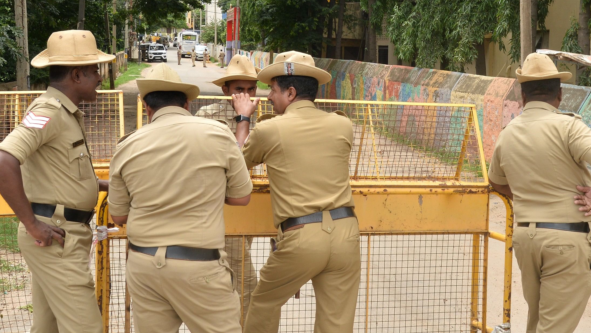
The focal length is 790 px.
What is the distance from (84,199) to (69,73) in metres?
0.65

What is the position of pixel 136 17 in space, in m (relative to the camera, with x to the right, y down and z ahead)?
(-7.08, -6.64, 36.09)

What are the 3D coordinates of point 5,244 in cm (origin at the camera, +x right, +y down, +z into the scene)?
(-249, 68, 705)

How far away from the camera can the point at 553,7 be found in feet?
72.0

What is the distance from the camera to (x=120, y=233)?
4.67m

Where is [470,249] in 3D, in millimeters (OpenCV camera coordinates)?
(2112, 996, 9356)

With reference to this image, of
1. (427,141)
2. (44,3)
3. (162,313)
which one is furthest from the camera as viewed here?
(44,3)

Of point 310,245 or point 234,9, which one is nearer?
point 310,245

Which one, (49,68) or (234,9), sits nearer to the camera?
(49,68)

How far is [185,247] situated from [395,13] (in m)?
21.9

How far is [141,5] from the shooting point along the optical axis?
89.6 feet

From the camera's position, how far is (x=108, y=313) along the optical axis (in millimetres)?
4598

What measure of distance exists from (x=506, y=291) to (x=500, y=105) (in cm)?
982

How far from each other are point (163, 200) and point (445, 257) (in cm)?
508

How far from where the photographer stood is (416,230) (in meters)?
5.03

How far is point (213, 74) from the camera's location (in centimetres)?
5715

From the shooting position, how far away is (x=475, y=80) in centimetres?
1607

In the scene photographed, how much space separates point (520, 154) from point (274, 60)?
1520 mm

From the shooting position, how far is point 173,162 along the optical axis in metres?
3.88

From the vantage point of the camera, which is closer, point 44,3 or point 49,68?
point 49,68

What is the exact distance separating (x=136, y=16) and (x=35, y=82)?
9955 millimetres

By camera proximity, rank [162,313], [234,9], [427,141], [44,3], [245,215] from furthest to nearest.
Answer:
[234,9] > [44,3] > [427,141] > [245,215] > [162,313]

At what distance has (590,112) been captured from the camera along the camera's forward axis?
40.5ft
